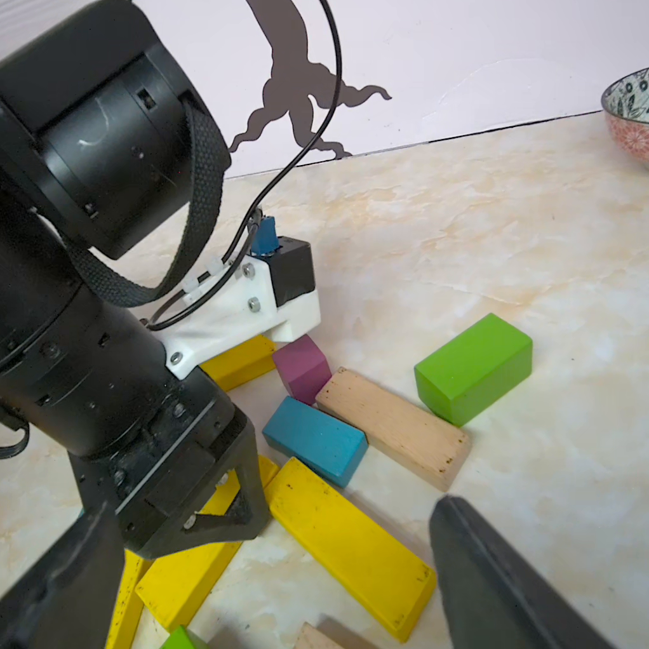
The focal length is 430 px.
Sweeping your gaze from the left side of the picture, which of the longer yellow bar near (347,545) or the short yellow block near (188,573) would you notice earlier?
the short yellow block
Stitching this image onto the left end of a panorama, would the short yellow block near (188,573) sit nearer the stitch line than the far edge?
no
